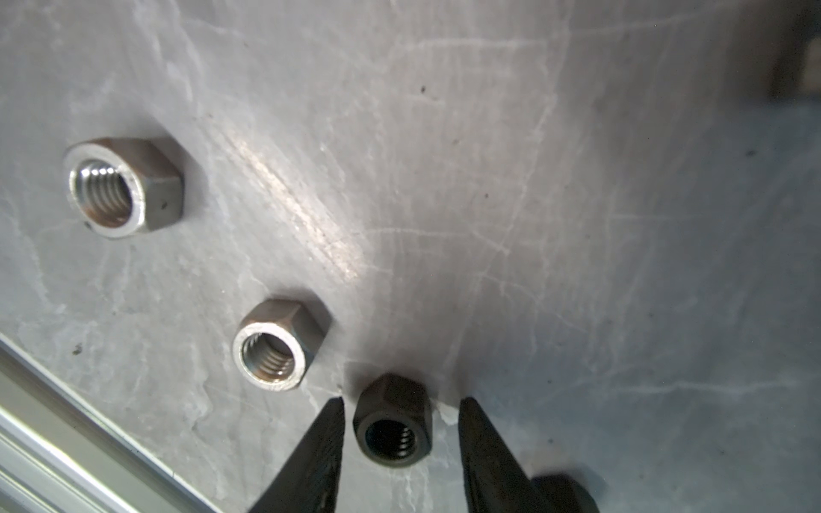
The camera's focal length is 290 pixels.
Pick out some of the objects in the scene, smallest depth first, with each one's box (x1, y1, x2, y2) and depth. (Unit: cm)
silver hex nut: [63, 138, 183, 239], 8.3 cm
black hex nut: [353, 373, 432, 467], 9.0 cm
silver hex nut: [232, 300, 325, 391], 9.5 cm

